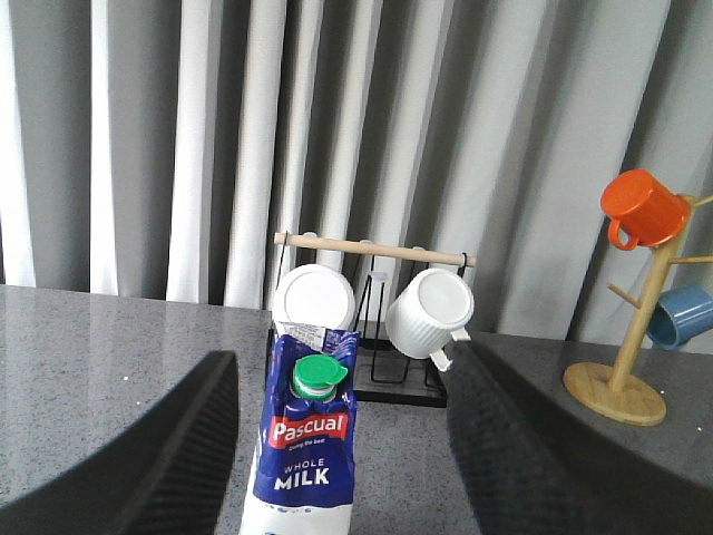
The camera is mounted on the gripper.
In this image, the depth of the cup at pixel (652,214) is roughly 0.638 meters.
Measured across, the cup at pixel (652,214) comes to 0.088 meters.
